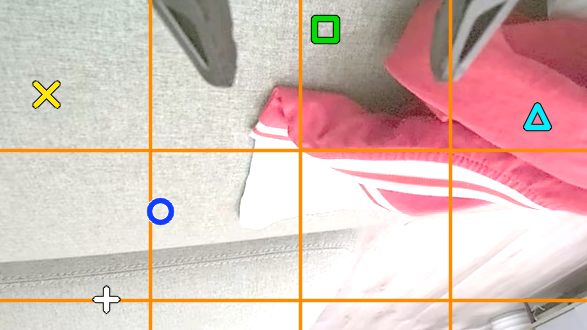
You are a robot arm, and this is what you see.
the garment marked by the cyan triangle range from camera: 5.9 inches
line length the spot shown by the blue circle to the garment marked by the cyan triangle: 9.0 inches
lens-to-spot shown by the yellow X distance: 7.9 inches
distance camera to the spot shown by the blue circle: 12.2 inches
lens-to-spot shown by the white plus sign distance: 21.2 inches
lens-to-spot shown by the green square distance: 7.5 inches
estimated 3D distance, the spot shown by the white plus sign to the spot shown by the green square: 17.7 inches
